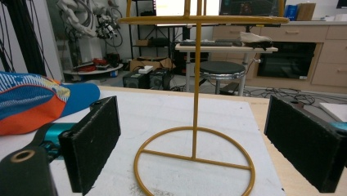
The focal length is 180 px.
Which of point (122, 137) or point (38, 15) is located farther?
point (38, 15)

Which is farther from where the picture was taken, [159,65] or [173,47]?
[173,47]

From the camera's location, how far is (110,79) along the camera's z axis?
2876 mm

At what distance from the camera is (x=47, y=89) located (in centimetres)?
33.4

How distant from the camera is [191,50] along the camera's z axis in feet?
4.651

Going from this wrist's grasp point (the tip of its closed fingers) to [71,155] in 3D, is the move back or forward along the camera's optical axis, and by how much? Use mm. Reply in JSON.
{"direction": "back", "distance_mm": 52}

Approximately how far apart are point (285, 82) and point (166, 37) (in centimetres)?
200.1

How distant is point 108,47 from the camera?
11.490 feet

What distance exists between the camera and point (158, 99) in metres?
0.440

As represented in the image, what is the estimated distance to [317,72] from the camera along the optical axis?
224.8 centimetres

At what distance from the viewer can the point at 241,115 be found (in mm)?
361

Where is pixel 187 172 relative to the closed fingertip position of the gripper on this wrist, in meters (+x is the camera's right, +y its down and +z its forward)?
(0.008, 0.087, 0.112)

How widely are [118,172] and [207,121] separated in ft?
0.613

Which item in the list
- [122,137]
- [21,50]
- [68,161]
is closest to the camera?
[68,161]

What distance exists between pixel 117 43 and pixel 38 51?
7.344 feet

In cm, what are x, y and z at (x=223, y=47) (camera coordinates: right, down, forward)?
(40.3, -40.1, 142.4)

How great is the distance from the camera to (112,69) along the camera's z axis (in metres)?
2.919

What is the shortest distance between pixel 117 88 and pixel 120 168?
0.383m

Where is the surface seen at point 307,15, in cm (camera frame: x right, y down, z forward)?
(157.8, -97.6, 208.3)

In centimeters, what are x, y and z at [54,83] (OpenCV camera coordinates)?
(-24.7, -2.9, 36.9)

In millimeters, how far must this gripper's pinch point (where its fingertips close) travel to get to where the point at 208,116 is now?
256

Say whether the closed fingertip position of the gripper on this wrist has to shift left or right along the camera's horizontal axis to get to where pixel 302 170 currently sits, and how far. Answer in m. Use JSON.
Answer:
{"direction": "right", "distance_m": 0.045}

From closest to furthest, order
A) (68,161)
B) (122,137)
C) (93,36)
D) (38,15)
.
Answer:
(68,161)
(122,137)
(38,15)
(93,36)

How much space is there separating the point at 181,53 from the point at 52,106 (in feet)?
8.679

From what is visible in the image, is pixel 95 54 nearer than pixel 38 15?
No

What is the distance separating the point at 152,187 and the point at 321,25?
272.1cm

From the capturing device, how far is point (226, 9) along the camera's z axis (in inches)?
66.38
